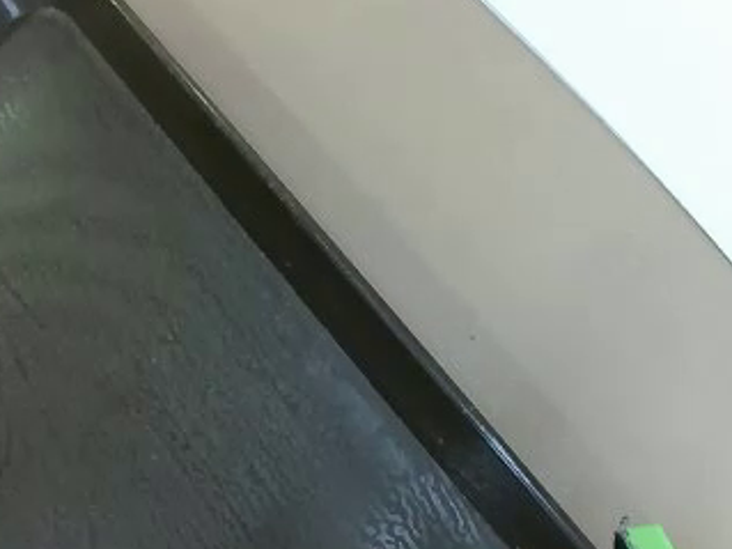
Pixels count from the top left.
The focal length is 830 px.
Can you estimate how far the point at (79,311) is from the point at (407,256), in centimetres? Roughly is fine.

11

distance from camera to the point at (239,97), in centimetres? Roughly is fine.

27

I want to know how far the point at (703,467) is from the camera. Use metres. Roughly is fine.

0.23

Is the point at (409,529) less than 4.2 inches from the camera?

No.

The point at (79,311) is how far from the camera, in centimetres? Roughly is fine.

26

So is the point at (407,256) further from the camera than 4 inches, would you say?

Yes.

